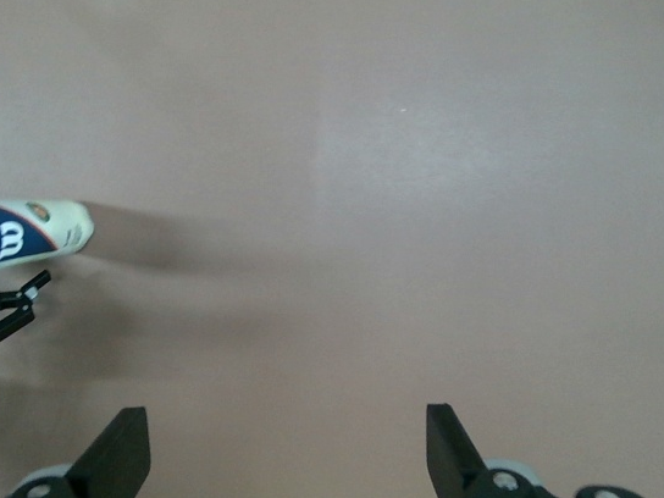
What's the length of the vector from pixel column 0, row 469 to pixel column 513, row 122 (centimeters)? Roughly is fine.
It comes to 87 cm.
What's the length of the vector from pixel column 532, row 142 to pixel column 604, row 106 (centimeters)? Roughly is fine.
It comes to 10 cm.
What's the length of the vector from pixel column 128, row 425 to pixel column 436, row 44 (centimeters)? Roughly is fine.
It comes to 60 cm.
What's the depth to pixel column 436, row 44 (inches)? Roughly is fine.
Maybe 24 in.
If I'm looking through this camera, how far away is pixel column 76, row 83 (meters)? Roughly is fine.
Roughly 0.61 m.
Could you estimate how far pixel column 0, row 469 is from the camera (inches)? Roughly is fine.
26 in or so.
